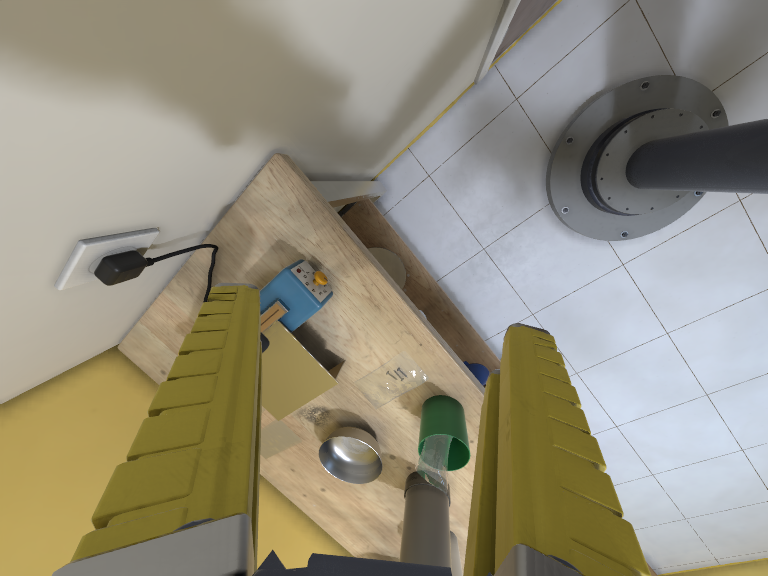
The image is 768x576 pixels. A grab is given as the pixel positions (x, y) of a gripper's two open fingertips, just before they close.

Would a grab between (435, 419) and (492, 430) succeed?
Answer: No

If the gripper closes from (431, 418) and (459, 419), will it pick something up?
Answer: No

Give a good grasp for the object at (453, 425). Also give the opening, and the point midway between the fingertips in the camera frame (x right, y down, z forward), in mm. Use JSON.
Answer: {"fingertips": [[414, 424], [469, 423]], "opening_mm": 89, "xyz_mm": [96, 226, 452]}

